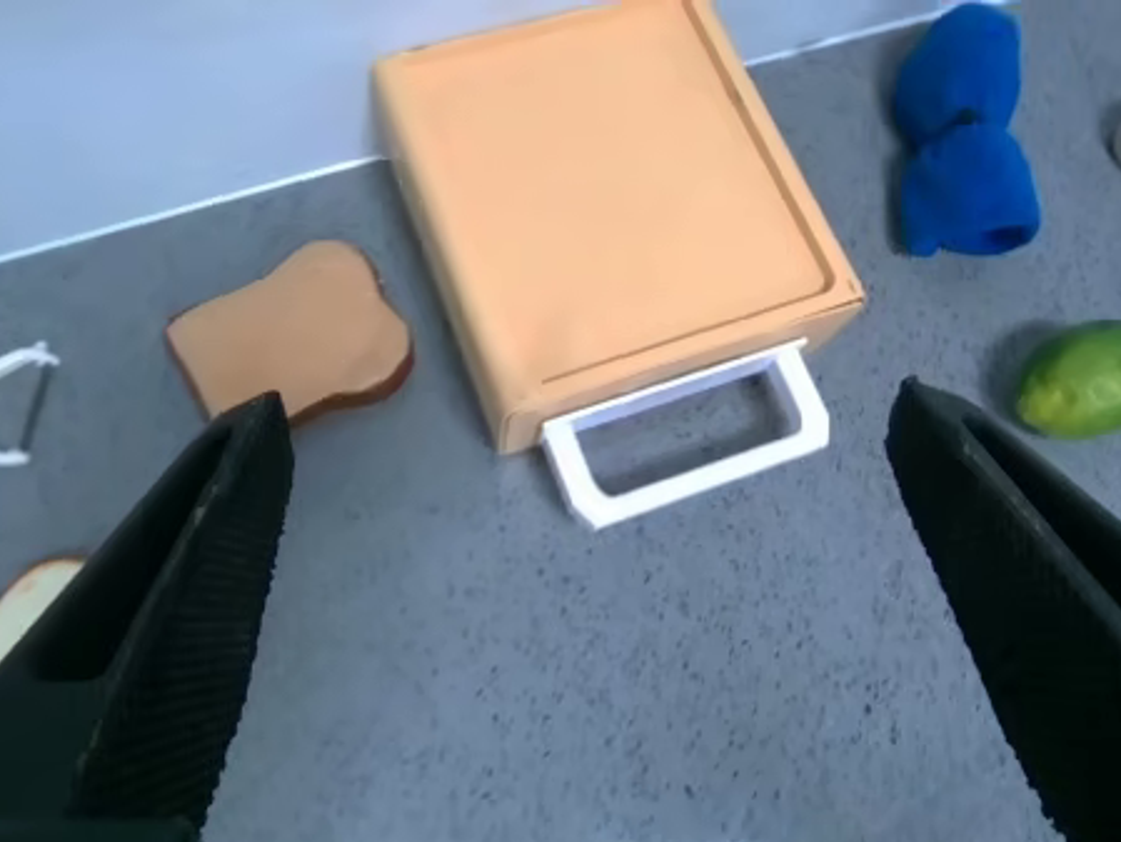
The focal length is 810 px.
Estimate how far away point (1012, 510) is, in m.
0.090
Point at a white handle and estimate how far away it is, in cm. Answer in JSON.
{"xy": [600, 508], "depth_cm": 40.0}
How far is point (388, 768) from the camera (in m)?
0.396
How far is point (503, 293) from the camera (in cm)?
39.2
